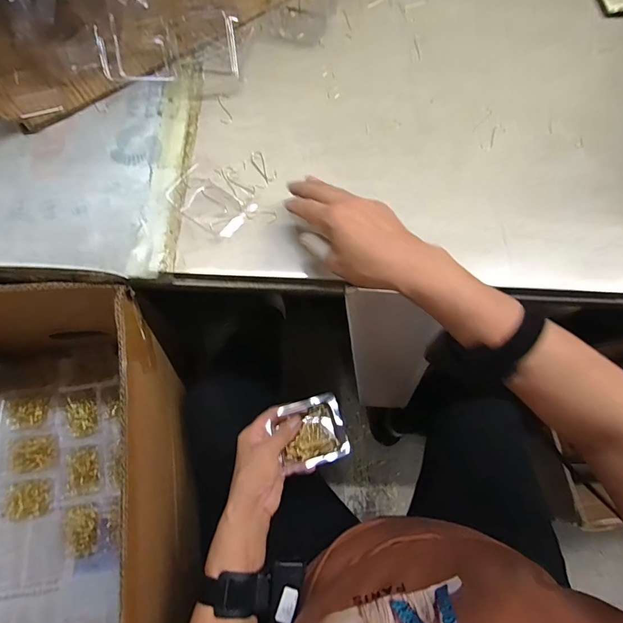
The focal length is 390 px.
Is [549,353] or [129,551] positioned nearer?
[549,353]

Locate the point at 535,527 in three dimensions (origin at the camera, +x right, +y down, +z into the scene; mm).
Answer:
(317, 305, 547)

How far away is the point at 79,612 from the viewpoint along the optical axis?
1.770 ft

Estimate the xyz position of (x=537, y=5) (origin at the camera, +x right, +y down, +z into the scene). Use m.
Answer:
(0.308, -0.417, 0.531)

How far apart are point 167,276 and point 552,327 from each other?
362 millimetres

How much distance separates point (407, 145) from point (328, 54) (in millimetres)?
165

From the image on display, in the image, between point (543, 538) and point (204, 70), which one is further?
point (543, 538)

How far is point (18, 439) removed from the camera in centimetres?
60.6

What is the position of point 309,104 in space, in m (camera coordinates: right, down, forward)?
(-0.002, -0.254, 0.476)

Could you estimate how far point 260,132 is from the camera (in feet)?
1.51

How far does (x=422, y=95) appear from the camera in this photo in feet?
1.57

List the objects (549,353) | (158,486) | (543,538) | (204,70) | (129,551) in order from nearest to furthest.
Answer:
1. (549,353)
2. (129,551)
3. (158,486)
4. (204,70)
5. (543,538)

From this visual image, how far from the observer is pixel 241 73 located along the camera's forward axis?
48.6 cm

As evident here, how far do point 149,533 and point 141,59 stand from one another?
0.54 m

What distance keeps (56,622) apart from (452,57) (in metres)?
0.92

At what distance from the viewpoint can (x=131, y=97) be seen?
47.1 cm

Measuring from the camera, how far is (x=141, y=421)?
418 mm

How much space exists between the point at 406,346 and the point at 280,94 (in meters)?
0.34

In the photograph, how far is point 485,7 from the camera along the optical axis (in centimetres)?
52.6

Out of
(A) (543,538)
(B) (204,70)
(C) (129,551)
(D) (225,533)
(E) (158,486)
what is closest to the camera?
(C) (129,551)

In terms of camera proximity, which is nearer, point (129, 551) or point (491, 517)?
point (129, 551)

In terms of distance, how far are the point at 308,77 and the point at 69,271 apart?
36.4 centimetres

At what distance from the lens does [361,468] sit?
3.405 ft
